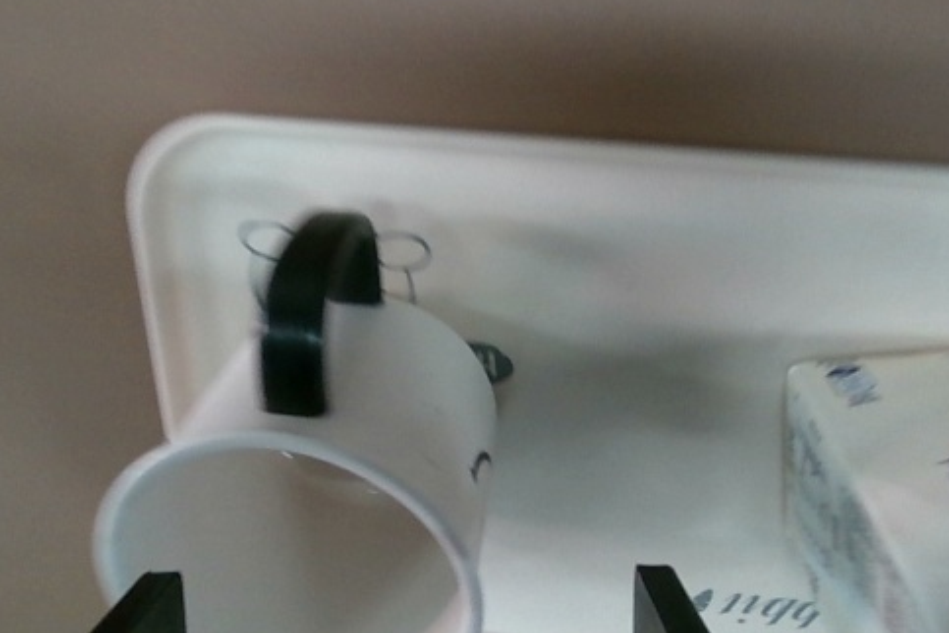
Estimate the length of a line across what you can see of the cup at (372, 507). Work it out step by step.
Physical size ≈ 8.1 cm
Edge pixels: (196, 401), (479, 572)
Size in the image = √((479 − 196)² + (572 − 401)²) = 331 px
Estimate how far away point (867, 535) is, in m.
0.186
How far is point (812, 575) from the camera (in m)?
0.235
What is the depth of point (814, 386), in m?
0.223
